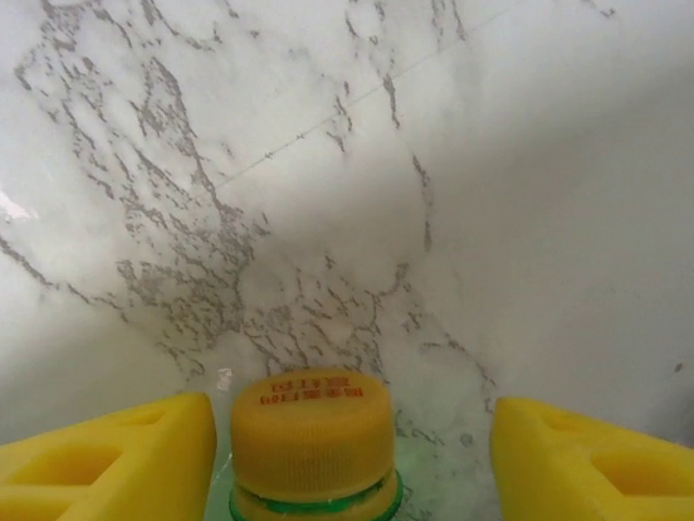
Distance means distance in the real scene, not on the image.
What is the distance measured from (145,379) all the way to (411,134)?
71mm

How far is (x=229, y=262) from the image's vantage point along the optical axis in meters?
0.093

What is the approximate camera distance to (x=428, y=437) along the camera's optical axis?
0.118 meters

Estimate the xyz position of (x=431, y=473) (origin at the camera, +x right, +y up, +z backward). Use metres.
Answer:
(0.021, -0.053, -0.122)

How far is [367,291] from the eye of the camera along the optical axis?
10.2cm

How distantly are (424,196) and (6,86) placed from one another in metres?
0.073

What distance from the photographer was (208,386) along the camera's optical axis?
101mm

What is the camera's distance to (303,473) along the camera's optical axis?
0.078 m

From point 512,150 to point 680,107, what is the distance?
0.130 ft

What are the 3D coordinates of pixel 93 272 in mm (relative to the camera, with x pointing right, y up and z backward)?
(-46, -2, -88)

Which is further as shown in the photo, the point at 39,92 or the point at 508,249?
the point at 508,249

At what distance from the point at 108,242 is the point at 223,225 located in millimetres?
20

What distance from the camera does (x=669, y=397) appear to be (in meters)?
0.132

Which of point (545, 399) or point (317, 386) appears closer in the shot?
point (317, 386)

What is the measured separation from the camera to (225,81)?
83 mm

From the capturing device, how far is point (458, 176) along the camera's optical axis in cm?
9.8

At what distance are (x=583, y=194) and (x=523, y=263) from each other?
0.019 metres

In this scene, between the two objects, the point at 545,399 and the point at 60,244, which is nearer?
the point at 60,244

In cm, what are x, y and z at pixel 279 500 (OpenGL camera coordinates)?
(-1.1, -3.9, -7.9)

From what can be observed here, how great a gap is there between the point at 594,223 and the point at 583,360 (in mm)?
36

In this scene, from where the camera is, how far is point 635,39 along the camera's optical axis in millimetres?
97
